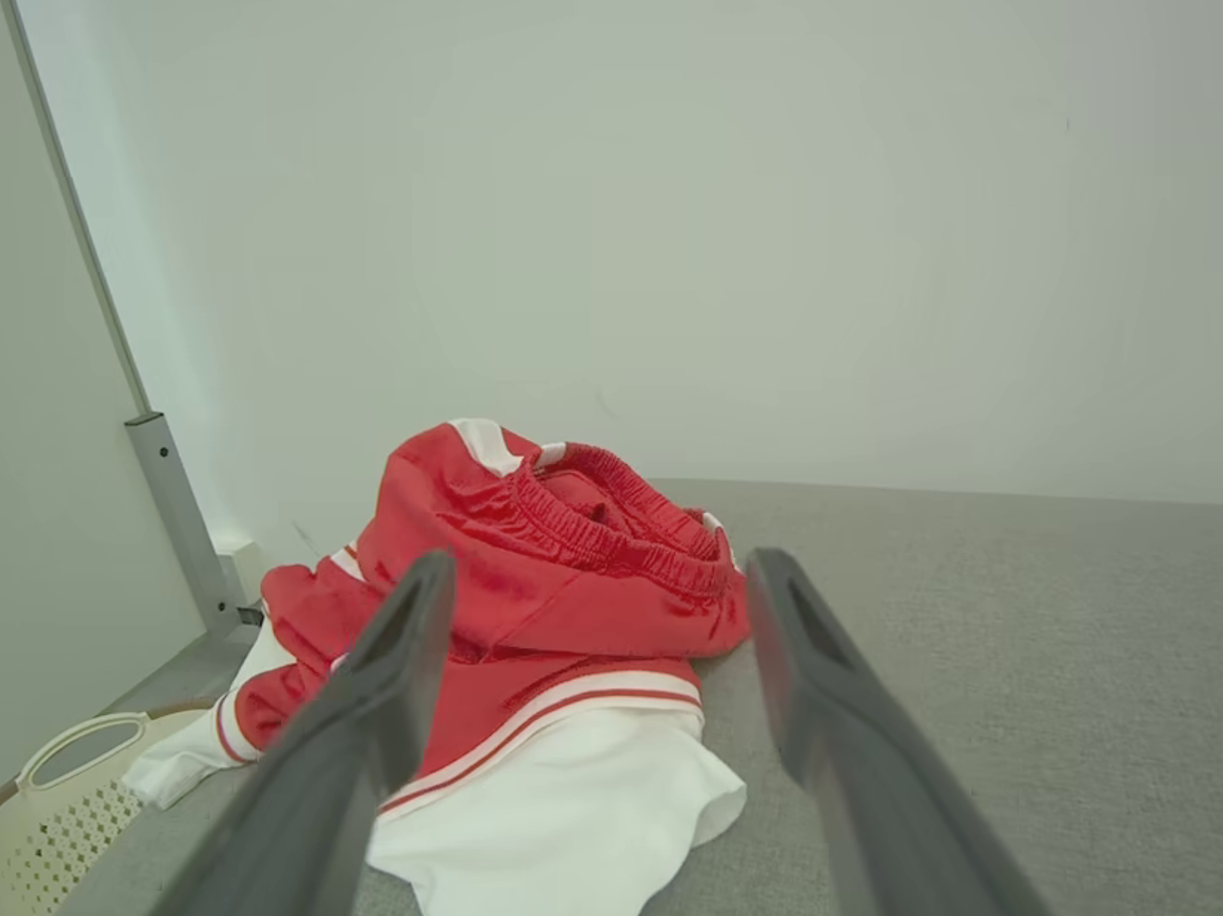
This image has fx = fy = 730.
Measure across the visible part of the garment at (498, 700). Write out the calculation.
Physical size ≈ 21.4 cm
Endpoints: (380, 868), (650, 486)
Size in the image = √((650 - 380)² + (868 - 486)²) = 468 px
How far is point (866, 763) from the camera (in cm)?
7.7
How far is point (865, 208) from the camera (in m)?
0.61
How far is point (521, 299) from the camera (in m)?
0.75
